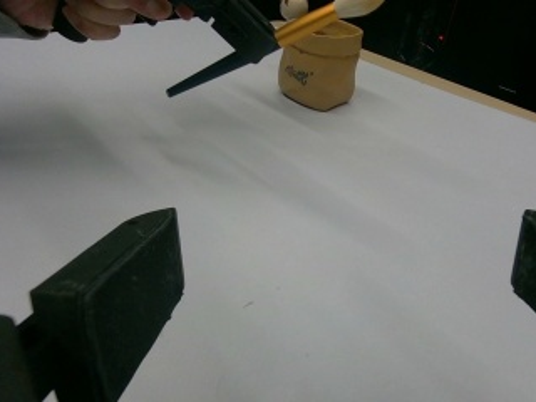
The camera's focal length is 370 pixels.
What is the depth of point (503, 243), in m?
0.250
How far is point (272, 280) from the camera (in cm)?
21.0
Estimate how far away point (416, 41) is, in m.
1.847
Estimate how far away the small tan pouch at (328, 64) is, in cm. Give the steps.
Real size ≈ 7.5 cm
Endpoints: (282, 57), (354, 69)
Size in the image = √((354 - 282)² + (69 - 57)²) = 73 px
Depth = focal length × real size / size in the image = 370 × 7.5 / 73 = 38.0 cm
